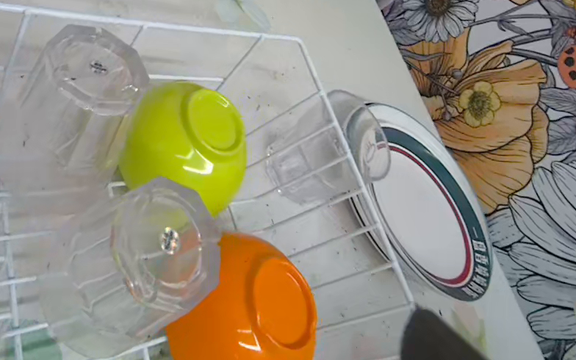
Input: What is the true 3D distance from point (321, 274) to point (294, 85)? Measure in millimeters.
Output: They're about 203mm apart.
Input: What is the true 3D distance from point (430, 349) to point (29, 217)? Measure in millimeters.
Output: They're about 299mm apart.
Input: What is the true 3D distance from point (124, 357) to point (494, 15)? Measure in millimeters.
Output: They're about 710mm apart.
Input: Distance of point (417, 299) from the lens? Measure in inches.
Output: Depth: 23.8in.
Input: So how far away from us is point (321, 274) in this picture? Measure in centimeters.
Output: About 51.4cm.
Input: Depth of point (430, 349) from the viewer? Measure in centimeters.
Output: 10.6cm.
